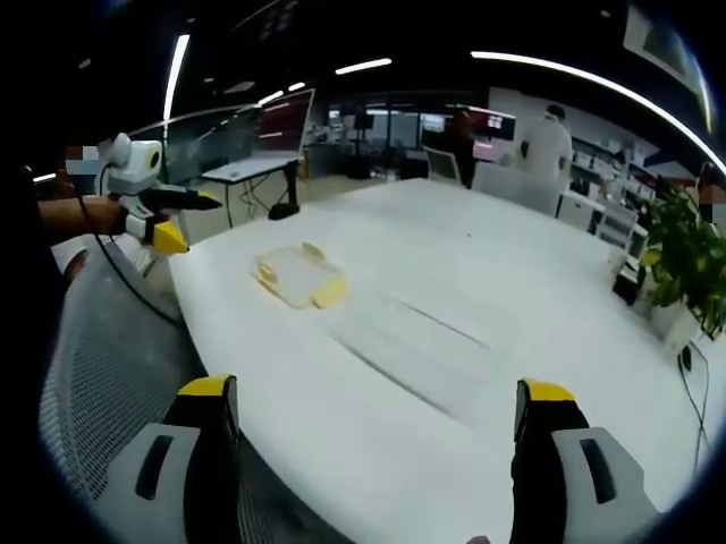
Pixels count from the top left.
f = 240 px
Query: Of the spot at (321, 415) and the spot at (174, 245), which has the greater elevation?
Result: The spot at (174, 245).
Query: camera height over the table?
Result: 21.8cm.
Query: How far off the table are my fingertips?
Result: 10.2cm.
